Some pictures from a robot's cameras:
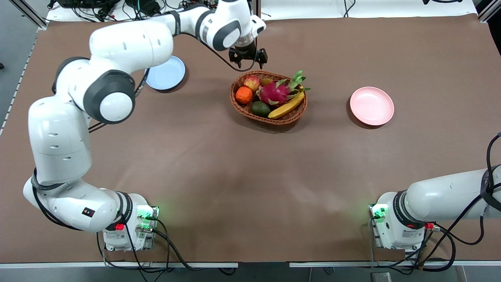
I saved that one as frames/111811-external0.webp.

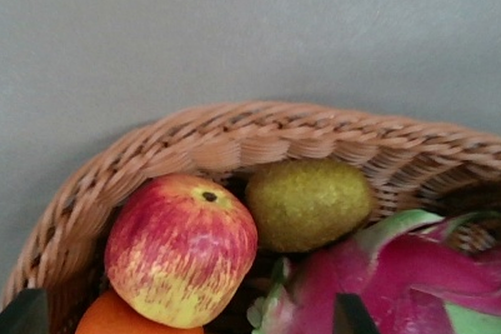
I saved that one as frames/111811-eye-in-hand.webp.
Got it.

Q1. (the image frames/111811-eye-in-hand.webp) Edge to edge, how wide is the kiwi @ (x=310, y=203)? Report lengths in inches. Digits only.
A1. 2.4

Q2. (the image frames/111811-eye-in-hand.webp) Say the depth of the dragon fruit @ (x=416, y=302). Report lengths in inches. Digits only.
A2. 8.3

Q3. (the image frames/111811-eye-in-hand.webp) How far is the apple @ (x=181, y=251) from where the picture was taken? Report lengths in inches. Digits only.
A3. 8.3

